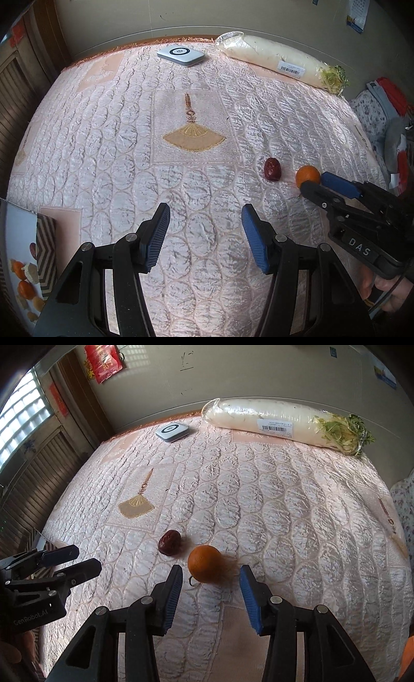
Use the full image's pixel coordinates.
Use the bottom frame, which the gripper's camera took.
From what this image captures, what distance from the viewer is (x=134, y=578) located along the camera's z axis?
6.32 inches

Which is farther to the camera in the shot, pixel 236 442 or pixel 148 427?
pixel 148 427

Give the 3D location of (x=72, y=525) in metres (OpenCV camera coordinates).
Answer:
(-0.294, -0.008, 0.250)

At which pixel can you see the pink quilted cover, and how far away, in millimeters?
(285, 506), 166 millimeters

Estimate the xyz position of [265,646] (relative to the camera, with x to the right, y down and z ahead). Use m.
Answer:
(0.048, 0.098, 0.100)

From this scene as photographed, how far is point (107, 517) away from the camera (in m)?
0.23

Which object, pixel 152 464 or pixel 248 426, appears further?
pixel 152 464

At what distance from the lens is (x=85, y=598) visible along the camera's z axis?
157mm

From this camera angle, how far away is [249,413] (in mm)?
211

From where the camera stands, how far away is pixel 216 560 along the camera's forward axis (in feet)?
0.41

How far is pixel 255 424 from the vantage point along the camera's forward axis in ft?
0.72

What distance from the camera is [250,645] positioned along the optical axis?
10.5 centimetres

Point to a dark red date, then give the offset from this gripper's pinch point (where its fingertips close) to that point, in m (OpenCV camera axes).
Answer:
[170, 542], offset (-0.039, -0.023, 0.027)

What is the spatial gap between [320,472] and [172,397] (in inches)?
24.61

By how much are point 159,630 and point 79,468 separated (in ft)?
2.61

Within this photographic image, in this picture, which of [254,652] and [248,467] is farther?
[248,467]

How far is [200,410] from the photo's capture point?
39.3 cm

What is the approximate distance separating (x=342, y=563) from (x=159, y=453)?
0.35 m

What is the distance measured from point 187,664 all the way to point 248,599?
9.1 cm
